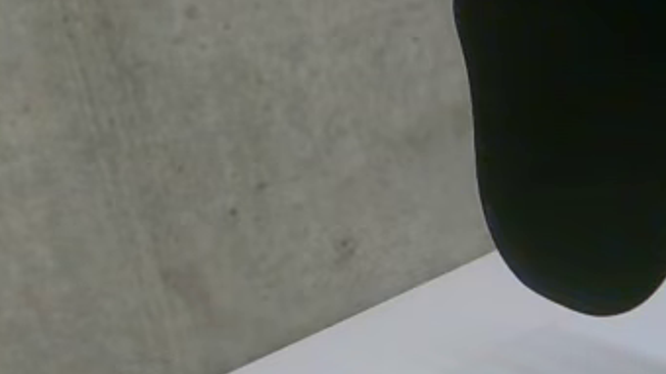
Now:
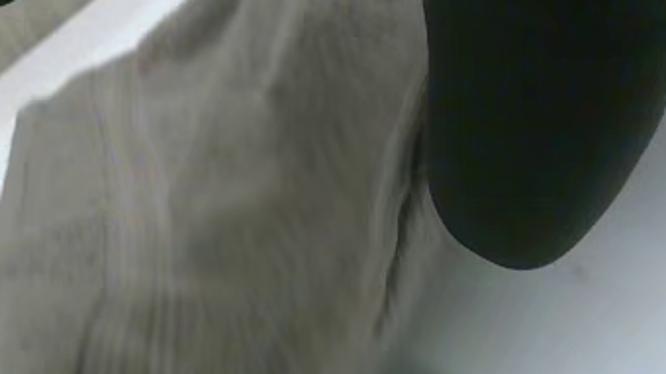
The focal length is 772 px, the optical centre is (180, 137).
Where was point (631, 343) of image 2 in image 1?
out of view
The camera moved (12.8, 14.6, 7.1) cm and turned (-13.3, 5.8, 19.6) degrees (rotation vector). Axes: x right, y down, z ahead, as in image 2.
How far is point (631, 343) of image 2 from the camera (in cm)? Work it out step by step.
Same point in image 1: out of view, so can't triangulate
Depth ≈ 26.2 cm
